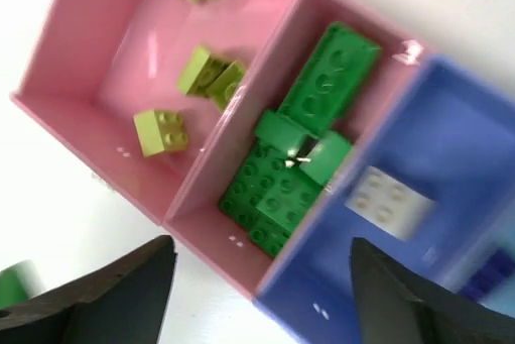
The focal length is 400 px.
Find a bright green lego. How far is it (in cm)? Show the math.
Location: (340, 65)
Edge pixels: (302, 124), (358, 34)
Size in pixels = √((358 − 302)² + (124 − 34)²) = 106 px
Actual size ≈ 6.2 cm
Distance = focal length × actual size / size in pixels = 400 × 6.2 / 106 = 23.4 cm
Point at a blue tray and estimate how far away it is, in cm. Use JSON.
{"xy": [463, 145], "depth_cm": 25.2}
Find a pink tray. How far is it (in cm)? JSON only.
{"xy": [197, 221], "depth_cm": 26.9}
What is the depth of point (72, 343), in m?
0.08
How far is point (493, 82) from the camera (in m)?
0.24
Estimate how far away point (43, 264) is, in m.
0.39
